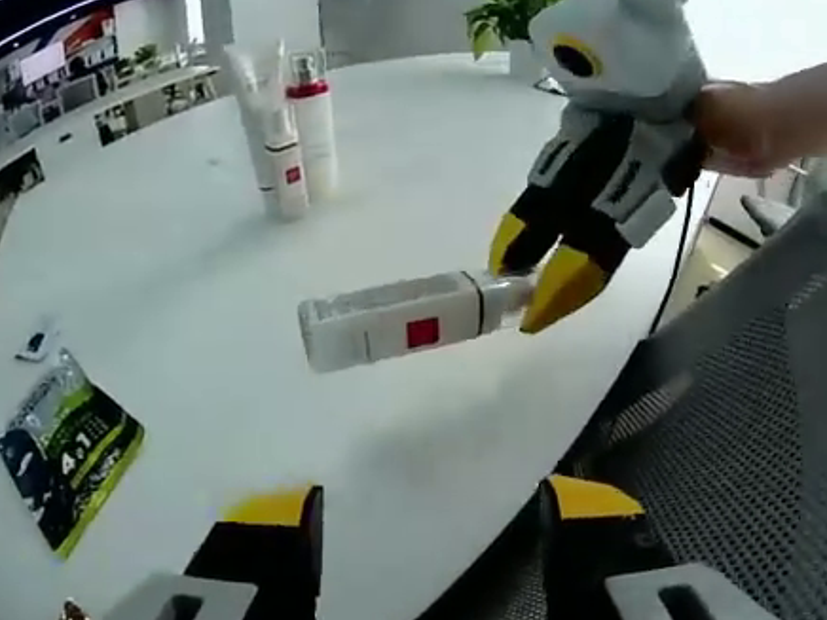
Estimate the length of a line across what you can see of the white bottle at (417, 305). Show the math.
Real span ~ 3.3 cm
Endpoints: (412, 279), (426, 348)
Span in the image = sqrt((426 - 412)**2 + (348 - 279)**2) = 70 px
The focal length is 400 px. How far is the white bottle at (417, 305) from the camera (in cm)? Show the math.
Depth = focal length * real span / span in the image = 400 * 3.3 / 70 = 18.9 cm
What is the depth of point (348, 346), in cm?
17.3
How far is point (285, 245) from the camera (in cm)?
35.3
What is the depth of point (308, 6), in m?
2.218
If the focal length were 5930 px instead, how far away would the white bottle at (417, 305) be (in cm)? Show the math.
Depth = focal length * real span / span in the image = 5930 * 3.3 / 70 = 279.6 cm
